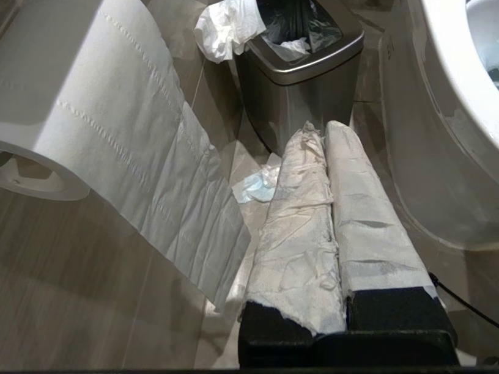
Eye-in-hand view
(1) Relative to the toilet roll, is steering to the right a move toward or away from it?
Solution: away from
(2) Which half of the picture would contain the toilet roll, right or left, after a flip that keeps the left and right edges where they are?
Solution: left
